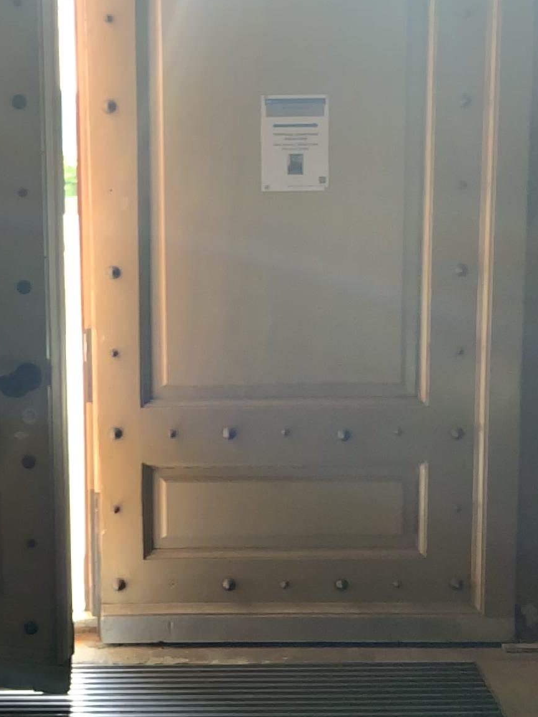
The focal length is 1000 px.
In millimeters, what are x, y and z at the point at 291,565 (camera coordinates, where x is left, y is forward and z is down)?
(-72, 3347, 672)

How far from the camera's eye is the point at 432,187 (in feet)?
10.2

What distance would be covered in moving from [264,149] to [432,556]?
143 cm

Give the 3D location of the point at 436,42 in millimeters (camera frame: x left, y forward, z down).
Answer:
(-515, 3036, -968)

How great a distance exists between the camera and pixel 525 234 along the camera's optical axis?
3.12m

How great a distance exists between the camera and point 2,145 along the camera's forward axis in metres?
2.74

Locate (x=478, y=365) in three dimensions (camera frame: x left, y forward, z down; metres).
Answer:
(-0.66, 3.22, 0.02)

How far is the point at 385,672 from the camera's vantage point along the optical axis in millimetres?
3196

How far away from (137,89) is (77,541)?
1.51 m

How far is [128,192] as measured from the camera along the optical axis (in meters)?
3.10

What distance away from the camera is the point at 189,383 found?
10.6ft

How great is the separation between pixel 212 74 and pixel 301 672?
1.86 meters

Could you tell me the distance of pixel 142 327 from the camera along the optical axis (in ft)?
10.5

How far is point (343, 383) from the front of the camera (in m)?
3.25

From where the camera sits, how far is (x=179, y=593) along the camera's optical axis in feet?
11.0
